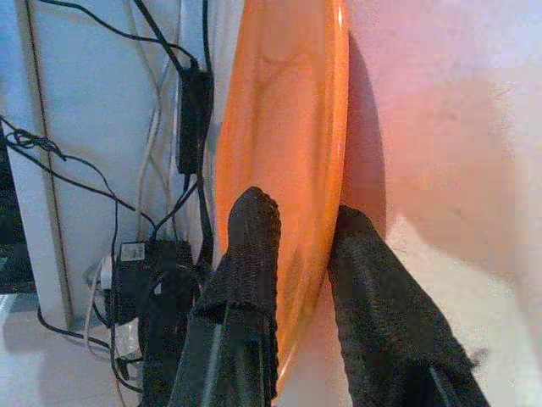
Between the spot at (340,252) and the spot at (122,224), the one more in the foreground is the spot at (340,252).
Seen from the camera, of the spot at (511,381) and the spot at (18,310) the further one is the spot at (18,310).
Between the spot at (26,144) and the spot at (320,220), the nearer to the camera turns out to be the spot at (320,220).
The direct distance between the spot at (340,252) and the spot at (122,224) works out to 54.6 cm.
